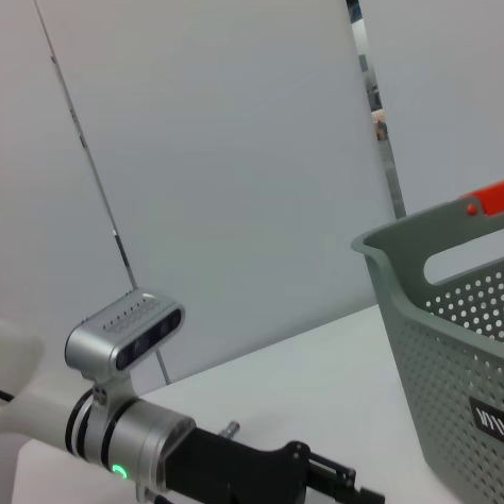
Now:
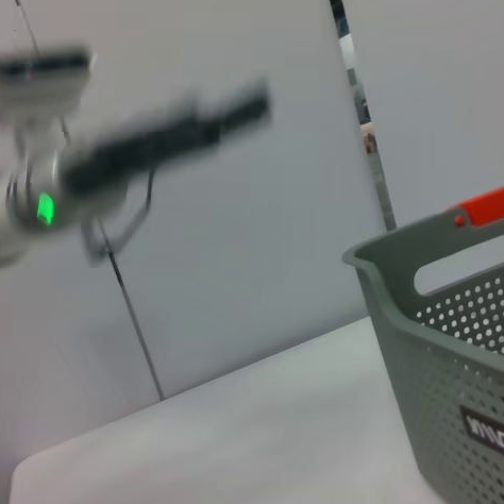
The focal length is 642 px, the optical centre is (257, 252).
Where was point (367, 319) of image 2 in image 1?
[376, 307]
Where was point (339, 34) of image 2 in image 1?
[352, 20]
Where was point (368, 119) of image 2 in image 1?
[379, 106]
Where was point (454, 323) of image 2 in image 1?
[464, 313]
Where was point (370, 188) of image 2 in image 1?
[380, 176]
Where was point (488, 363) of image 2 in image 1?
[498, 354]
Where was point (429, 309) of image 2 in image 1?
[438, 299]
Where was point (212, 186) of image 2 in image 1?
[220, 172]
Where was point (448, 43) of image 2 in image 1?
[462, 27]
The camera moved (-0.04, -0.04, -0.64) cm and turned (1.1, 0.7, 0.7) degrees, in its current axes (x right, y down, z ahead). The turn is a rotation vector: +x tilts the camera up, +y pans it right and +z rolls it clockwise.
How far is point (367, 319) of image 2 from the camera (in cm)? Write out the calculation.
Match in image 1: (376, 307)
Lens distortion: small
Corrected for the turn = (376, 307) rotated by (-1.1, -0.7, -0.7) degrees = (369, 318)
Parallax in x = 369 − 367 = 2 px, too small to triangulate
Depth by eye ≈ 91.8 cm
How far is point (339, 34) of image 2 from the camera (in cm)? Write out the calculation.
Match in image 1: (352, 20)
Lens distortion: small
Corrected for the turn = (352, 20) rotated by (-1.1, -0.7, -0.7) degrees = (341, 33)
Parallax in x = 341 − 339 = 2 px, too small to triangulate
Depth by eye ≈ 88.3 cm
